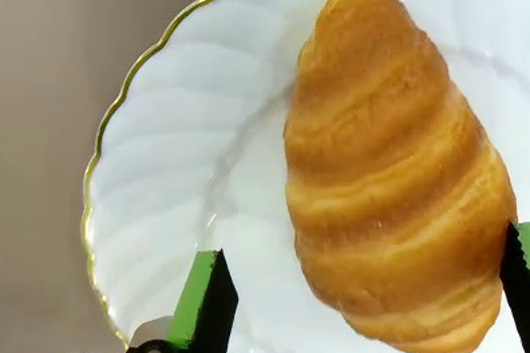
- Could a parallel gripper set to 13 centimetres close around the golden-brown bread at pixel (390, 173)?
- yes
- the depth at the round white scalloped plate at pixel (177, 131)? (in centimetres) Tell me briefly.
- It's about 14.5 centimetres away.
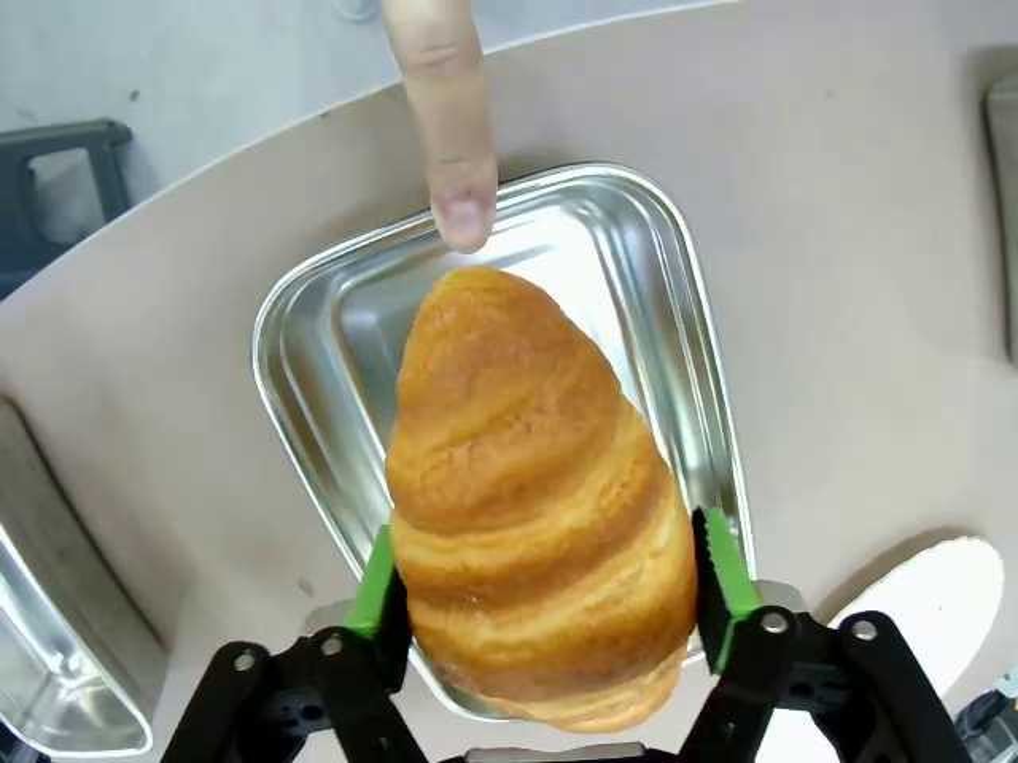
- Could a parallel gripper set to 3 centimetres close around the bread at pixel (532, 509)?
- no
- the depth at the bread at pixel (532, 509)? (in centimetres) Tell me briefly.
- It's about 10.2 centimetres away.
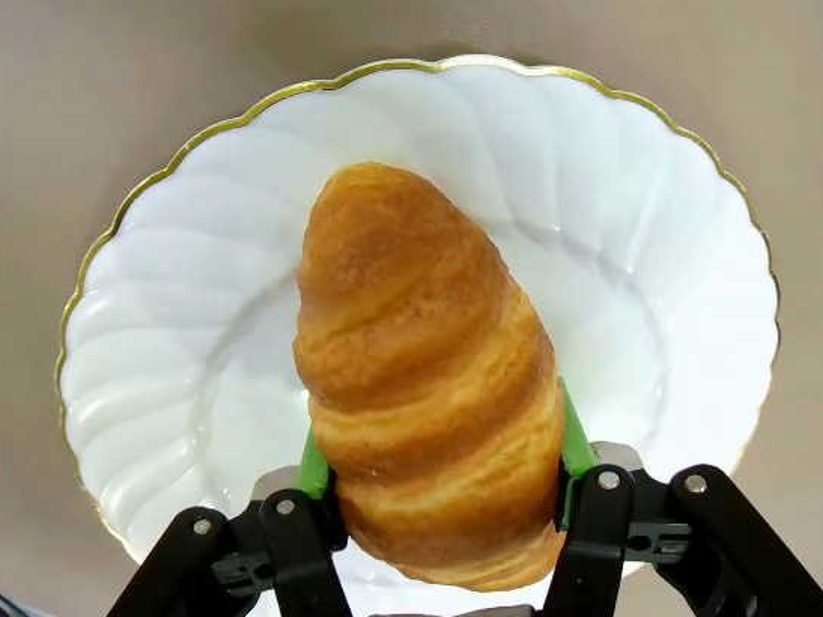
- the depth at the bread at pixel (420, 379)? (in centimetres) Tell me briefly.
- It's about 10.5 centimetres away.
